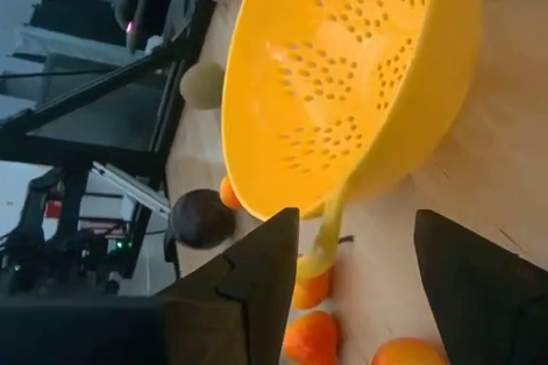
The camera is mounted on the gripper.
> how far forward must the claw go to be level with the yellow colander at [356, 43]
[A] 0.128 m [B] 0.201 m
[A]
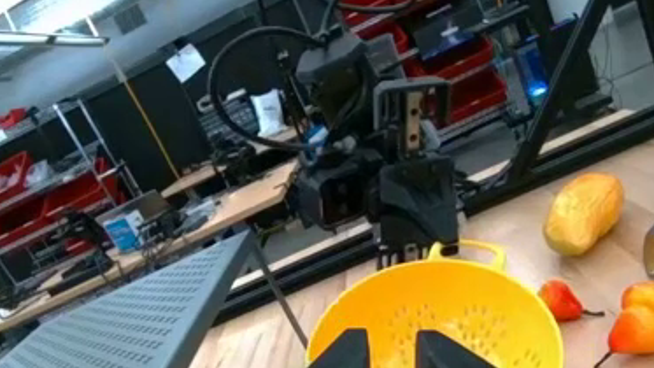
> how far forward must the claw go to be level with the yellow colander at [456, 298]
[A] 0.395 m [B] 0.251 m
[B]
